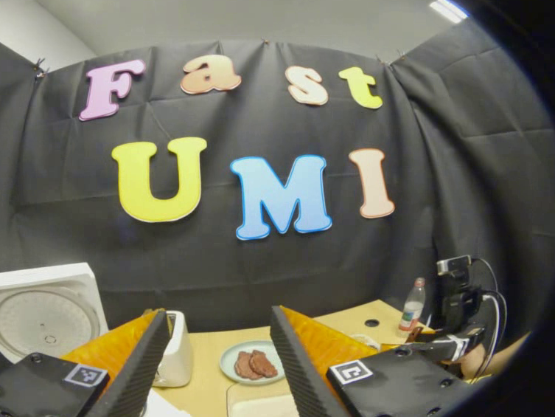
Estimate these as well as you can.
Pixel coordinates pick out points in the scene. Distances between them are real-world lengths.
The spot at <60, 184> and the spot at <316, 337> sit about 100.0 cm from each other.
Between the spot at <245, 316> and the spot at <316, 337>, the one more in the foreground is the spot at <316, 337>.
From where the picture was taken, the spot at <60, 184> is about 61.3 cm away.
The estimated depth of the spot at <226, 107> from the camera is 82.6 cm.
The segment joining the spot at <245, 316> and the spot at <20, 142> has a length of 131.7 cm.
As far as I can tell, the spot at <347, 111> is 92.0 cm from the camera.
